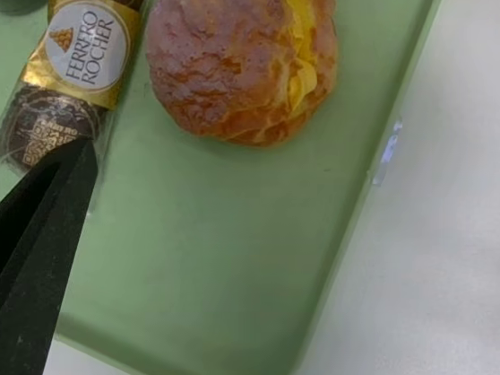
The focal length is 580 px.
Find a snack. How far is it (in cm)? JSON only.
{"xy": [242, 47], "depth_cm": 20.0}
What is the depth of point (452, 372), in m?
0.235
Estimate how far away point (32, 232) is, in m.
0.089
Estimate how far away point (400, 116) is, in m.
0.248
